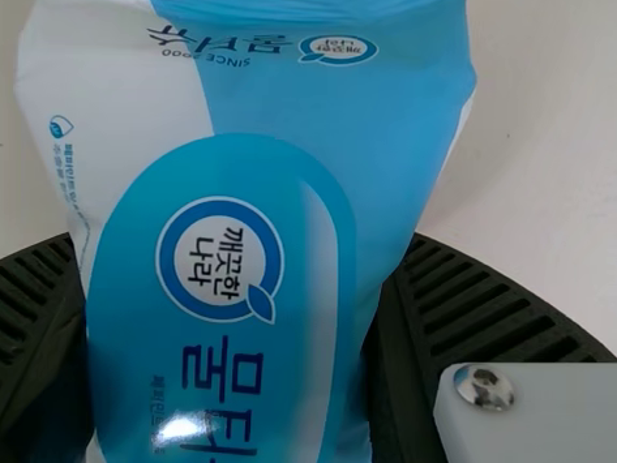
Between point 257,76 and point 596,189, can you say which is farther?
point 596,189

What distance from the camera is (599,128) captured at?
0.127 m

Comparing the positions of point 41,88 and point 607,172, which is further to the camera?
point 607,172

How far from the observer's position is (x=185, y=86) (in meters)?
0.084

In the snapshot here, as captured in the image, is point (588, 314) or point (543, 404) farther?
point (588, 314)

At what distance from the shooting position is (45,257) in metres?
0.102

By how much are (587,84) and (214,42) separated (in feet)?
0.297

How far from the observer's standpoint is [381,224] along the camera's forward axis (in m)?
0.091

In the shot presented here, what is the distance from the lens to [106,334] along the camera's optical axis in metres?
0.088

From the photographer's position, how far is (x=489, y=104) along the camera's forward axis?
0.126 metres

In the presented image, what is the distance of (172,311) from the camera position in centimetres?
8.7

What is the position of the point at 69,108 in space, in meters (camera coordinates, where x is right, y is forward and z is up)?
(-0.042, 0.085, 0.021)

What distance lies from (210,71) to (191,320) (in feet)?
0.140

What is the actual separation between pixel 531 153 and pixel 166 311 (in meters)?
0.097

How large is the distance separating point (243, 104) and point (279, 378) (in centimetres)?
4.8

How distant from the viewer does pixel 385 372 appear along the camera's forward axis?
81 mm

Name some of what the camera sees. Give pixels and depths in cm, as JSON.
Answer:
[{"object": "wet wipes pack", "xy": [274, 85], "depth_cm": 8.4}]

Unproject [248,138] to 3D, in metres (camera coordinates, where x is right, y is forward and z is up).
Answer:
(-0.010, 0.083, 0.015)
